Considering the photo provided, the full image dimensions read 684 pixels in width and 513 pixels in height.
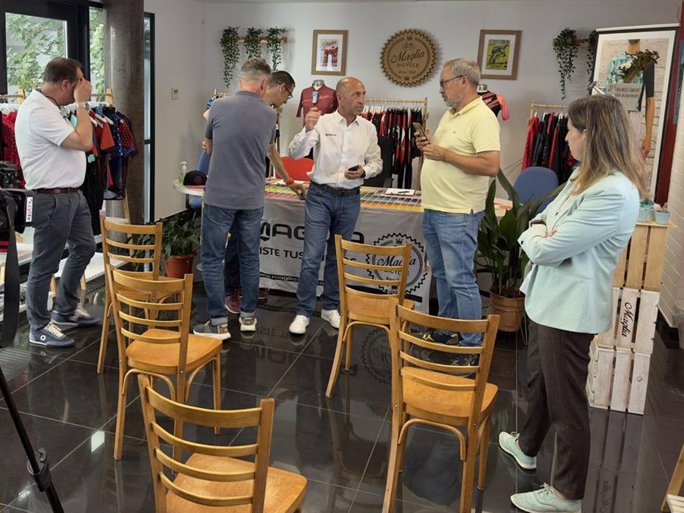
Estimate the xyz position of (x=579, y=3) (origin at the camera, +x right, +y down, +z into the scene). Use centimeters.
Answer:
(242, -257, 693)

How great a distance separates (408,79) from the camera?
296 inches

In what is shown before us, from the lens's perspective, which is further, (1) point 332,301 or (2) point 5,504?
(1) point 332,301

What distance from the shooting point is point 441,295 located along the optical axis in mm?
4077

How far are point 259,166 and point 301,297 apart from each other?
91 centimetres

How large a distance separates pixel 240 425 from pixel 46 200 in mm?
2650

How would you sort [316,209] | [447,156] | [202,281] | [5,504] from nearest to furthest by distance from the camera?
[5,504], [447,156], [316,209], [202,281]

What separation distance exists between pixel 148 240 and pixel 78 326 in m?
1.04

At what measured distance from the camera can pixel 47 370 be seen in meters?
3.68

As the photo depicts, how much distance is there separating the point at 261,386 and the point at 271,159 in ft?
5.21

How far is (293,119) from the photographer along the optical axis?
8.01 meters

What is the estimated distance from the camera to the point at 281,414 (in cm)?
331

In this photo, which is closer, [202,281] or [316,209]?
[316,209]

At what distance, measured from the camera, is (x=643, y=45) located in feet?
18.0

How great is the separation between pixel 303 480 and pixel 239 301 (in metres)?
2.78

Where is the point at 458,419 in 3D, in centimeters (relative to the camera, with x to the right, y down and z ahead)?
(42, 59, 246)

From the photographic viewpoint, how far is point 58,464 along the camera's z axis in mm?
2792

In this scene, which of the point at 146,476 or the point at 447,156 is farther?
the point at 447,156

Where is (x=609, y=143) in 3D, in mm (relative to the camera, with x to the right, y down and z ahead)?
(899, -381, 2295)

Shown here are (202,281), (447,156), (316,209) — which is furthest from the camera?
(202,281)

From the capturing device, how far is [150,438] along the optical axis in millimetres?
1812

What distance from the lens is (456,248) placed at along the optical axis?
12.4 ft

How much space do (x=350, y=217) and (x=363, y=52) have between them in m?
3.89
